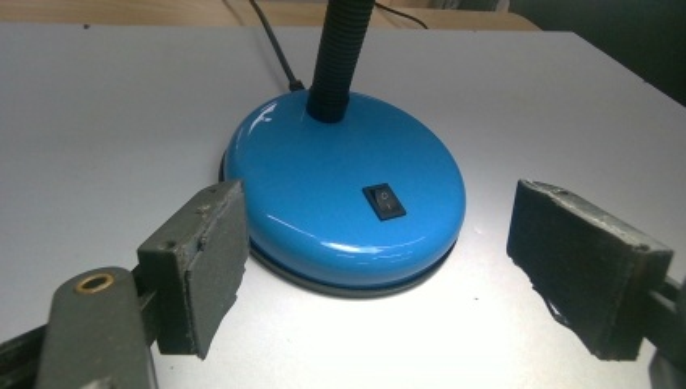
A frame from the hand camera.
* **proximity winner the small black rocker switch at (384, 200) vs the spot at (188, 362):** the spot at (188, 362)
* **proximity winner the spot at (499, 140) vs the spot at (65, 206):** the spot at (65, 206)
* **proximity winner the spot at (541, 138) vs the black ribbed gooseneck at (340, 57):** the black ribbed gooseneck at (340, 57)
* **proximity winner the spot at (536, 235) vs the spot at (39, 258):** the spot at (536, 235)
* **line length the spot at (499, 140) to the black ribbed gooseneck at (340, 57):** 163 mm
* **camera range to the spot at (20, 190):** 165 mm
